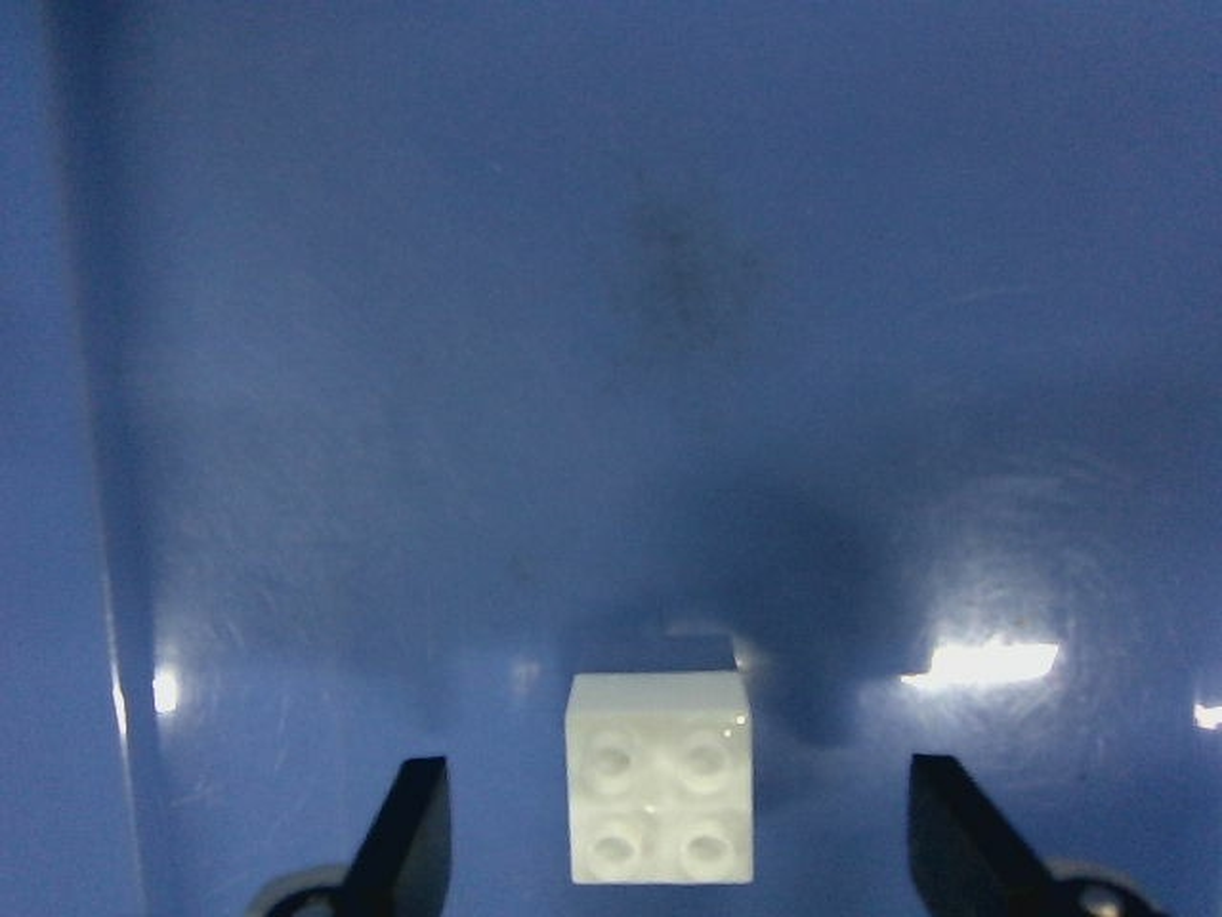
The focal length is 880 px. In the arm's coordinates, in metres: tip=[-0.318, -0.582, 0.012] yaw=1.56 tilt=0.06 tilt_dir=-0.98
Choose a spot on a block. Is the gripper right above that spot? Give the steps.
Block: pixel (655, 740)
Spot straight below the gripper: (684, 778)
Offset right in the picture ≈ -0.005 m
Offset up in the picture ≈ 0.008 m
Picture right, in the arm's axes = (cos(yaw), sin(yaw)) = (cos(1.56), sin(1.56)) = (0.011, 1.000)
Picture up, in the arm's axes = (-sin(yaw), cos(yaw)) = (-1.000, 0.011)
Move = offset right × picture right + offset up × picture up = -0.005 × (0.011, 1.000) + 0.008 × (-1.000, 0.011) = (-0.008, -0.005) m
New position = tip + move = (-0.318, -0.582) + (-0.008, -0.005) = (-0.326, -0.587) m
Distance to move = √((-0.008)² + (-0.005)²) = 0.009 m
Lined up (within 0.02 m)? 0.009 < 0.02, so yes
